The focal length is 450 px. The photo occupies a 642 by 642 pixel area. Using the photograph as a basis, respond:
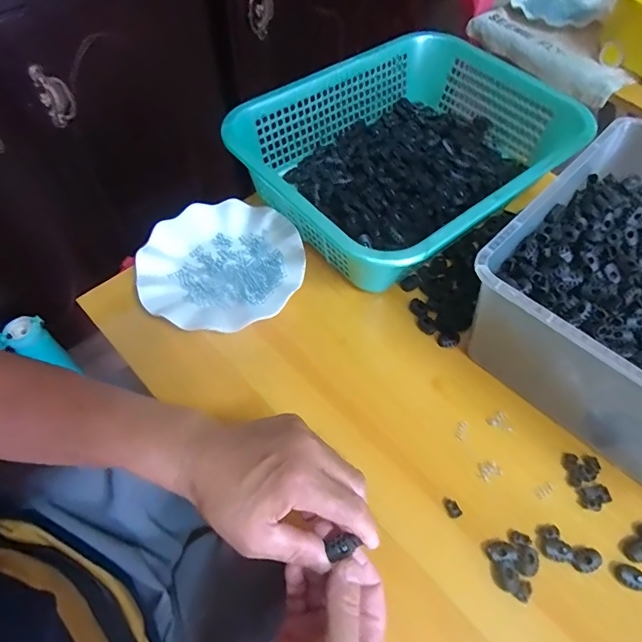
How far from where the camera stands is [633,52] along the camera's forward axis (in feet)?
2.551

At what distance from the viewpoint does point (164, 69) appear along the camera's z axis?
2.349 ft

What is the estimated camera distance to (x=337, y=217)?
1.738 feet

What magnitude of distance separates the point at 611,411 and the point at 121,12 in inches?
30.26

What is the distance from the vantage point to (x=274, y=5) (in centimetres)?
75.6

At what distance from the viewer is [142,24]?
65.0cm

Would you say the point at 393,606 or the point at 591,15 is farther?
the point at 591,15

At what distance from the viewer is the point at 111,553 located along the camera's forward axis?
16.75 inches

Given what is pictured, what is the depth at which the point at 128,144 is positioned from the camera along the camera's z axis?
2.493 feet

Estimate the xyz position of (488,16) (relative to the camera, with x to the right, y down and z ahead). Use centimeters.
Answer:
(32.3, -58.8, 87.0)

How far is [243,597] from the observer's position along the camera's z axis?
0.418 meters

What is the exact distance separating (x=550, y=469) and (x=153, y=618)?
38.3cm

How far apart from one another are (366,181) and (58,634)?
0.515 m

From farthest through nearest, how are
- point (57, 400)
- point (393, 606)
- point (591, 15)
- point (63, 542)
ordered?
point (591, 15) > point (63, 542) > point (393, 606) > point (57, 400)

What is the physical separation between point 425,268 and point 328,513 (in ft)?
1.090

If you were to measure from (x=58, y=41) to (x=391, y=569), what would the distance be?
0.743 m

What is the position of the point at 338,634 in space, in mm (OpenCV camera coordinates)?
(11, 193, 277)

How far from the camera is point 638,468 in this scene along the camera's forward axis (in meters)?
0.406

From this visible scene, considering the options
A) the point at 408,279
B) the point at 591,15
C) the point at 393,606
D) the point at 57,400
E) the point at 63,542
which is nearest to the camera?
the point at 57,400

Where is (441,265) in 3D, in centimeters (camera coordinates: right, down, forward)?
(14.2, -6.5, 53.4)

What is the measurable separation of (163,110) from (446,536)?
2.480 feet

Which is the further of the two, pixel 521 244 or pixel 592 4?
pixel 592 4
